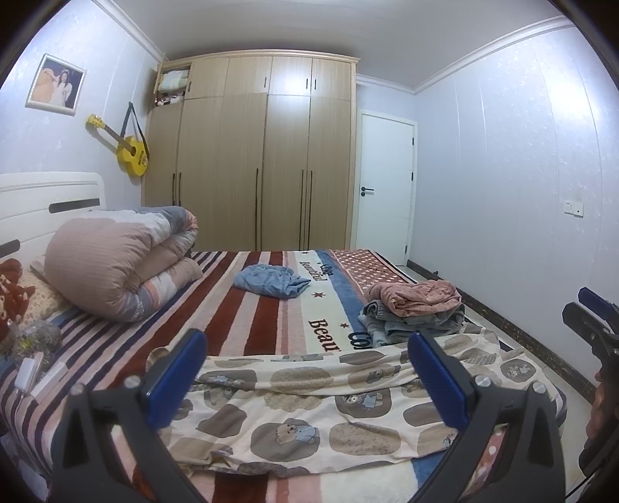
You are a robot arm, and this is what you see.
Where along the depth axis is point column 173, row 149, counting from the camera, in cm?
The camera is 185.5 cm from point column 173, row 149.
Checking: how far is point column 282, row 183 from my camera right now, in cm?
Close to 209.6 cm.
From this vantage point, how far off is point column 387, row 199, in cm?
283.2 cm.
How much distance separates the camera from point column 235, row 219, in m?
That's 2.125 m.
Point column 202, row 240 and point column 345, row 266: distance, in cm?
The distance is about 153.5 cm.
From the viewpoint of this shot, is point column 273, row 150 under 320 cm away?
Yep
